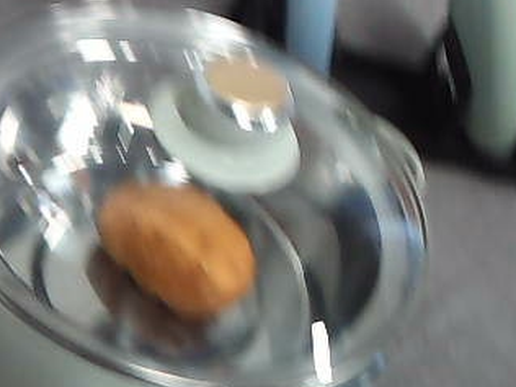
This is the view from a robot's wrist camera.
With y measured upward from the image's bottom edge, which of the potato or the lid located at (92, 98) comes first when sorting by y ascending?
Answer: the potato
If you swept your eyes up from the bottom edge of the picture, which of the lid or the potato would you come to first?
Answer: the potato
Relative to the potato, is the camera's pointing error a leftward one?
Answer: no
